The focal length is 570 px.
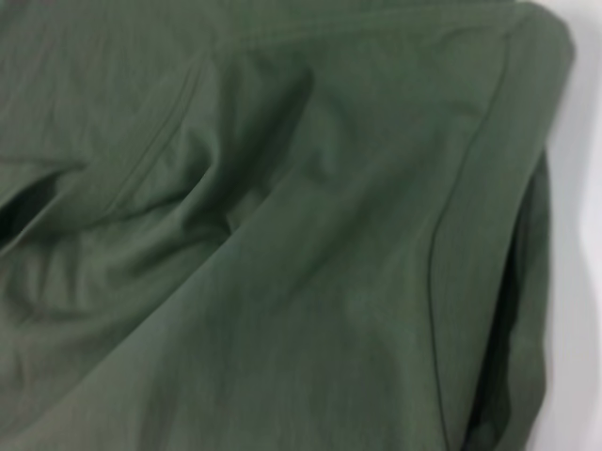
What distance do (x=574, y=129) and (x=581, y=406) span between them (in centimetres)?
10.7

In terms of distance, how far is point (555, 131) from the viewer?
0.770ft

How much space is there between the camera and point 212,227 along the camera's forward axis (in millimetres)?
295

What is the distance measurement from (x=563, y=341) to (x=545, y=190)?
0.197 feet

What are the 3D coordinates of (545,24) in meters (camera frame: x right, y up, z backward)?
(0.105, 0.089, -0.253)

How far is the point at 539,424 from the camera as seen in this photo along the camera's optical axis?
20.2 centimetres

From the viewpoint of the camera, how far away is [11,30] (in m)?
0.445

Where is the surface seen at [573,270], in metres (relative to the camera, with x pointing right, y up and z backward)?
(0.099, -0.016, -0.214)

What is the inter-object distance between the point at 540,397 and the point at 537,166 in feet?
0.298

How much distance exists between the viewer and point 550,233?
22.1 cm

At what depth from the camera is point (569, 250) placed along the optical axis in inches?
8.53

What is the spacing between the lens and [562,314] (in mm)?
210

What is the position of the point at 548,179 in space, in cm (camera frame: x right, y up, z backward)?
(9.6, 1.9, -22.9)

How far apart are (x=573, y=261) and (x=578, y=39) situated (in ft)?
0.320

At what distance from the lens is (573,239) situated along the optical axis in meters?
0.217

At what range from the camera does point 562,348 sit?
0.206 meters
